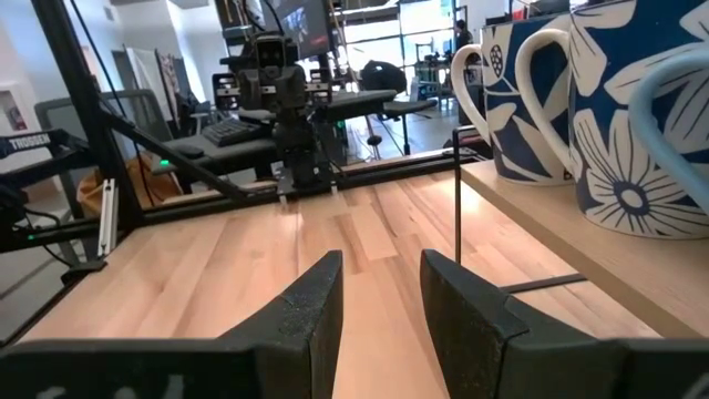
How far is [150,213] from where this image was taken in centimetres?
76.0

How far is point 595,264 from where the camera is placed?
166 millimetres

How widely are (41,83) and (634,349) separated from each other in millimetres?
6007

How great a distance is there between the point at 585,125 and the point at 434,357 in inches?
8.75

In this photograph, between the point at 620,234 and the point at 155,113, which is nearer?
the point at 620,234

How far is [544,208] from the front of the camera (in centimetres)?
21.9

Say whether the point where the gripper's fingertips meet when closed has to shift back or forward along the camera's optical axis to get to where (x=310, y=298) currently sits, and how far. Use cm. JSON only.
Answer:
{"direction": "back", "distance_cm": 3.7}

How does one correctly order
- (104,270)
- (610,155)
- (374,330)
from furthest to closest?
(104,270) → (374,330) → (610,155)

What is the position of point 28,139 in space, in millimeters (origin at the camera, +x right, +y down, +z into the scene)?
(-718, -139, 791)

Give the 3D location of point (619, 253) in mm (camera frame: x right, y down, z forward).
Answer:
(127, 24, 167)

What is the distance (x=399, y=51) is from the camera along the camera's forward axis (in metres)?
4.895

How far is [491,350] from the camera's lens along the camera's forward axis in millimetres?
64

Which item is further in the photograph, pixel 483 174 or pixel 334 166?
pixel 334 166

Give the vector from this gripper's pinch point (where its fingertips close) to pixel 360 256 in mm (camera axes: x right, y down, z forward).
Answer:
(4, 56, 379)

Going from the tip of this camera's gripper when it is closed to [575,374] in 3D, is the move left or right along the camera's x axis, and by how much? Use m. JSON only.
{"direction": "right", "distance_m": 0.017}

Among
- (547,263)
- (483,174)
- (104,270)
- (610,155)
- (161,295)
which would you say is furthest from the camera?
(104,270)

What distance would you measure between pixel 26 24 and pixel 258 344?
6.040 metres

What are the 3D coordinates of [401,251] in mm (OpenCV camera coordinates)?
(70, 67, 488)

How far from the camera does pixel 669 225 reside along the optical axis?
16.2cm

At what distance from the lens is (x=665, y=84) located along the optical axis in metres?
0.136

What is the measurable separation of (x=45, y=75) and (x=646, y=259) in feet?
19.591

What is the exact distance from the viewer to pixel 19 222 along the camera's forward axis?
724 mm

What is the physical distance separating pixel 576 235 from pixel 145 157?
35.49 inches

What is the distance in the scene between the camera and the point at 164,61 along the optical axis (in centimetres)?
493.6

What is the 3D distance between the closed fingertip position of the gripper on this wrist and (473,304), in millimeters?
41

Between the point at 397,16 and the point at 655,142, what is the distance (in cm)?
525.8

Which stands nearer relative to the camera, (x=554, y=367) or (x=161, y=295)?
(x=554, y=367)
